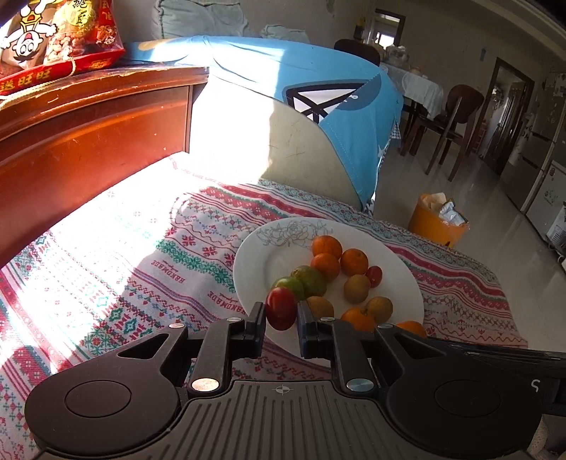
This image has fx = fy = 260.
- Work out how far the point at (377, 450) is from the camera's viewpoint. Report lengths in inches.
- 1.5 inches
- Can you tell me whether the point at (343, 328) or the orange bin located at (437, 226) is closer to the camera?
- The point at (343, 328)
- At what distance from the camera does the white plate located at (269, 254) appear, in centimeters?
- 27.8 centimeters
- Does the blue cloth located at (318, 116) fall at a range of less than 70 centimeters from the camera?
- Yes
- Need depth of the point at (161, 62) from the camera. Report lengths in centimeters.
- 36.7 centimeters
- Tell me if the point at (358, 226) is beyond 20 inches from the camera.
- No
